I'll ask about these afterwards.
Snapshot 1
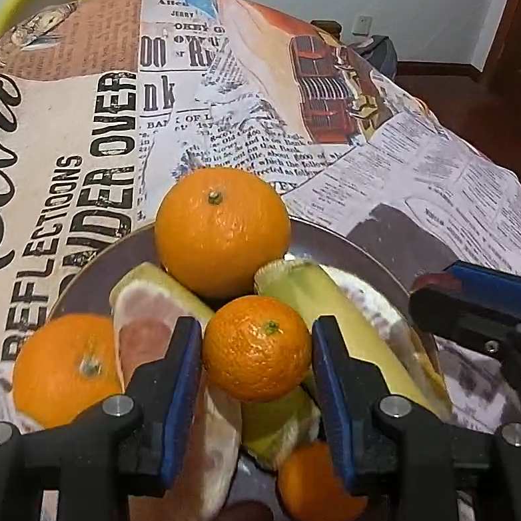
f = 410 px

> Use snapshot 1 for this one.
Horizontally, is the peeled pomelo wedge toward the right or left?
left
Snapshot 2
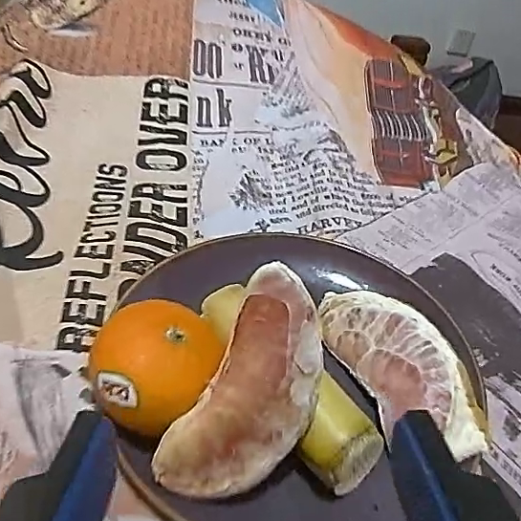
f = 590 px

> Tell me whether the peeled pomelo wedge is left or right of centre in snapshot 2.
right
